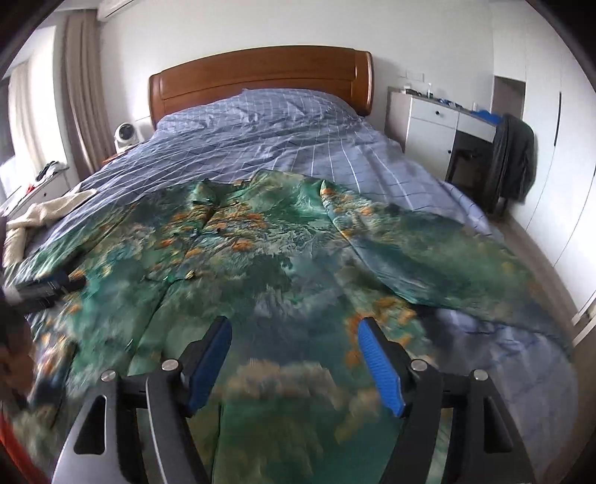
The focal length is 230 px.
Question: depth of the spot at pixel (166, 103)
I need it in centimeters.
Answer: 137.9

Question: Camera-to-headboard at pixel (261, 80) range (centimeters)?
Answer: 132.4

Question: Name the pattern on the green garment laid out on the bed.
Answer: Blurry floral-like print with orange patches

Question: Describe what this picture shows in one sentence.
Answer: A black gripper with blue-padded fingers faces a bed in a bedroom, where a green patterned garment is spread out over blue-grey bedding.

